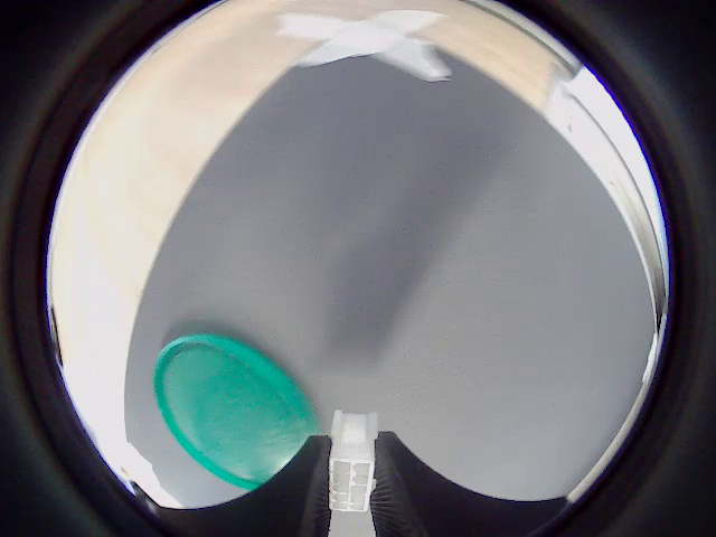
Point (502,124) lies at roughly 4 inches from the camera.
Point (348,204) and point (451,133) sit about 2 inches from each other.
Measured in 3D, the distance from point (549,217) to point (179,442) is 8 inches.
The distance of point (558,395) from point (452,320) is about 3 inches.
The image puts point (179,442) at a depth of 4 inches.
The estimated depth of point (452,320) from the camera is 4 inches.
From the look of it, point (549,217) is 4 inches from the camera.
